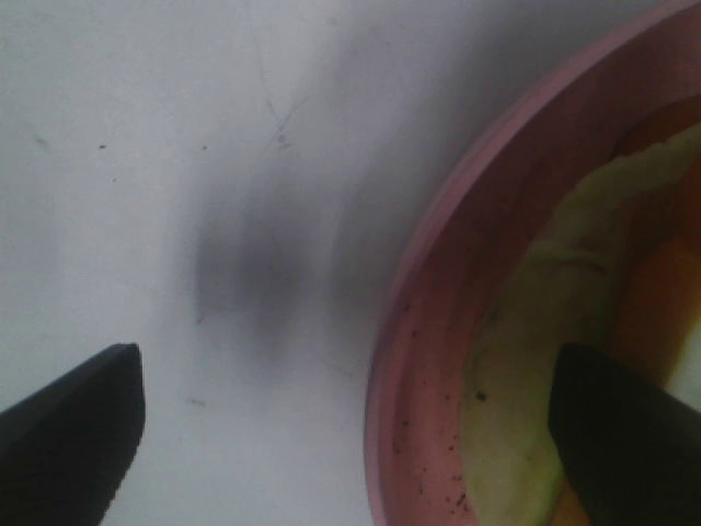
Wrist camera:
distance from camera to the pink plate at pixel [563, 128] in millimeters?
127
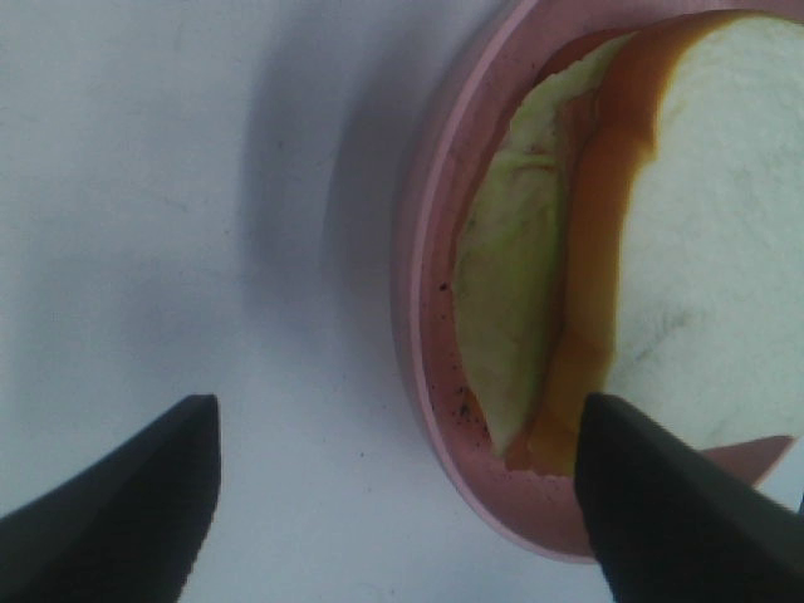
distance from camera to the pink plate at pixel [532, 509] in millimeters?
217
